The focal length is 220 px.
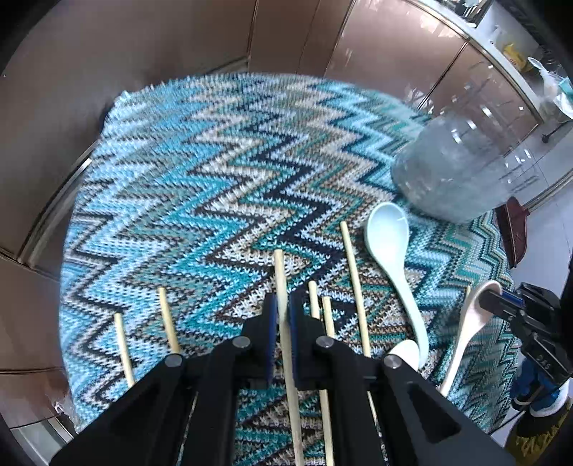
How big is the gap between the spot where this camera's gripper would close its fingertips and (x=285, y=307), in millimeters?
8

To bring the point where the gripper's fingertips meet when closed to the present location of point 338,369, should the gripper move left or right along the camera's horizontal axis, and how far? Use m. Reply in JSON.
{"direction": "right", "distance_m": 0.019}

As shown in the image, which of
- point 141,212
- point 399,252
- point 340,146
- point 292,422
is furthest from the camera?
point 340,146

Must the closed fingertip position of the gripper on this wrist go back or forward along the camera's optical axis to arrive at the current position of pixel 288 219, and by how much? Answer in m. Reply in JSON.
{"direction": "forward", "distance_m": 0.038}

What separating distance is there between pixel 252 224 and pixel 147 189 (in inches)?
3.80

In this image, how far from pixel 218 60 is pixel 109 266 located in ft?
1.307

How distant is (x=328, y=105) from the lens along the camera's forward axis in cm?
23.4

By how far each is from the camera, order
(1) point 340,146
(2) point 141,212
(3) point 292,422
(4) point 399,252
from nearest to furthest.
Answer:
1. (3) point 292,422
2. (2) point 141,212
3. (4) point 399,252
4. (1) point 340,146

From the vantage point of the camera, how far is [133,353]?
0.367 feet

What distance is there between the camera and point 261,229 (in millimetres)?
162

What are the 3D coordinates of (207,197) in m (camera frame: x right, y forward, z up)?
(-0.060, 0.163, 0.034)

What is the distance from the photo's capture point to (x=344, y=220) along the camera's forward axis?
0.588 feet

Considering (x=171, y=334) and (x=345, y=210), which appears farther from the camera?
(x=345, y=210)

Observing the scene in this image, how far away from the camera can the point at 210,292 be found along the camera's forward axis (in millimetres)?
140

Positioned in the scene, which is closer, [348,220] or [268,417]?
[268,417]

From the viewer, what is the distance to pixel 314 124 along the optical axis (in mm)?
215

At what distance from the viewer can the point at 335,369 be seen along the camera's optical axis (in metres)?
0.064

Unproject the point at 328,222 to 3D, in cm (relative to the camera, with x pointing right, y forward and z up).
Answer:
(3.6, 17.5, 1.5)

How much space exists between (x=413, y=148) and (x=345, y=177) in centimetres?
7.9

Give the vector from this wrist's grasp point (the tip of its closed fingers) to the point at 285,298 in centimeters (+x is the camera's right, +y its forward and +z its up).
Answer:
(0.1, 0.8, -0.2)

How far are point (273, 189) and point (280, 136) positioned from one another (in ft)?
0.215

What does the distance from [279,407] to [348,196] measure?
0.587 ft

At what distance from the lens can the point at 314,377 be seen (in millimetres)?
65

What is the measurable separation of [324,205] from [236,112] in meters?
0.138

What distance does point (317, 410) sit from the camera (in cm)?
12.2

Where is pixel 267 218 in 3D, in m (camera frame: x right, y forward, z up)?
(-0.012, 0.166, 0.017)

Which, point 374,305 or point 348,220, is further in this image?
point 348,220
